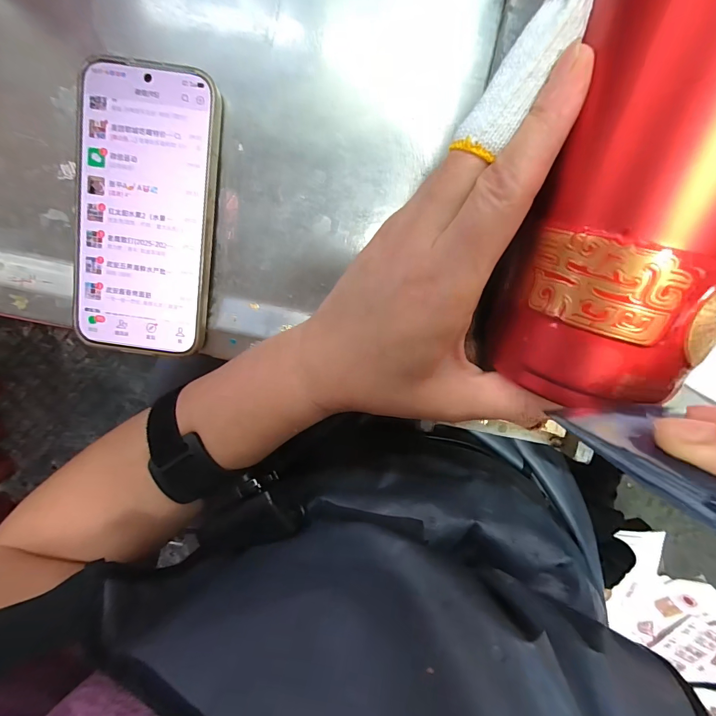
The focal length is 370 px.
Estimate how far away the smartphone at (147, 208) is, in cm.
21.4
